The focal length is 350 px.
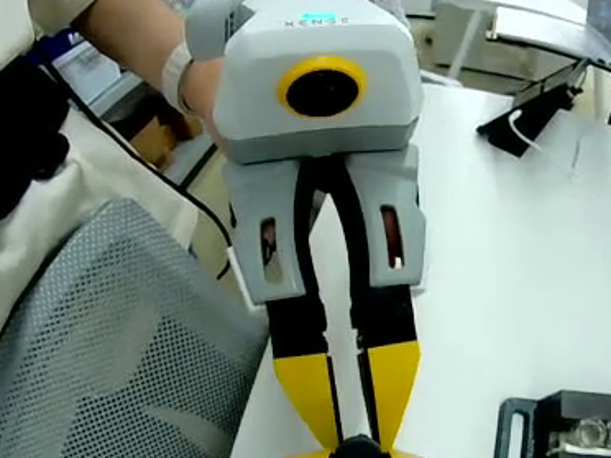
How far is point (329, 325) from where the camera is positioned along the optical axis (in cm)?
26.6

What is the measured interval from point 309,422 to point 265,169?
0.333 feet

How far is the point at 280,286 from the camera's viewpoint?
0.425 ft

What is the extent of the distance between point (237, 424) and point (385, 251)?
0.712 ft

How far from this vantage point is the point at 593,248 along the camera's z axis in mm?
266

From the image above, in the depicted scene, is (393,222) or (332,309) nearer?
(393,222)

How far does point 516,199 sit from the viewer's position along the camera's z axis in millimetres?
326

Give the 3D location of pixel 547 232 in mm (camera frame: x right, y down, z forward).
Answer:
(241, -6, 291)

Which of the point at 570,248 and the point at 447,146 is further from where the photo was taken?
the point at 447,146

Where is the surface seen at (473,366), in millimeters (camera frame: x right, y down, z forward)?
(123, 99, 218)

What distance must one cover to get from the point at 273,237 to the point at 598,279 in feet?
1.014

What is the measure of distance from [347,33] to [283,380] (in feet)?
0.388

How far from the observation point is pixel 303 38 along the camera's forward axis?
0.087 metres

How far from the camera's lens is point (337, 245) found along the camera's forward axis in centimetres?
32.0

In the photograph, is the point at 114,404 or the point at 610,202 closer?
the point at 114,404

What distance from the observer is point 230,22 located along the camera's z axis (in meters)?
0.103

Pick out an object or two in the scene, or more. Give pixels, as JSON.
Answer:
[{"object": "mesh chair", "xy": [91, 414]}]

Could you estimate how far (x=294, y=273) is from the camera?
5.13 inches
